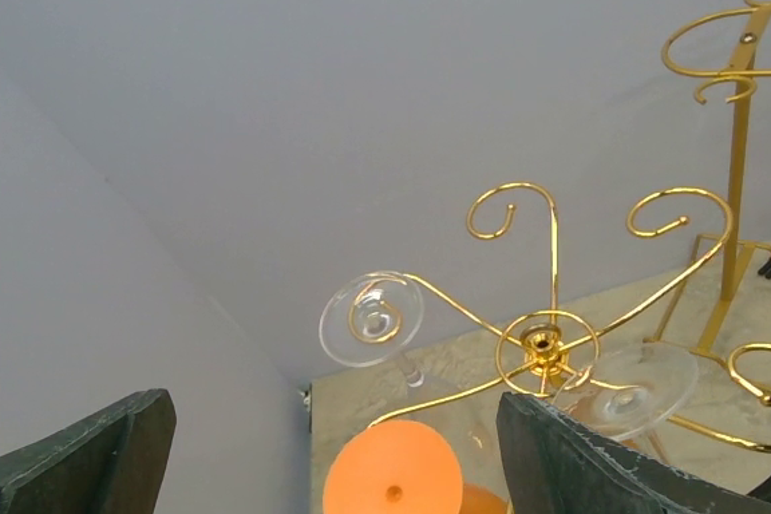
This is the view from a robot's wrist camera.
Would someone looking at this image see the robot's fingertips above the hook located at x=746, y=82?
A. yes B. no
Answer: B
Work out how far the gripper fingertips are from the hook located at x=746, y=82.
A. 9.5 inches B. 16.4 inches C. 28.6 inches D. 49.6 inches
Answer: B
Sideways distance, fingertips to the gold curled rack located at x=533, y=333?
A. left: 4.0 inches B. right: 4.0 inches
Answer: B
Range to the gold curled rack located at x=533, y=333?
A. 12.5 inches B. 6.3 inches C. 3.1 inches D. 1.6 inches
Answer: A
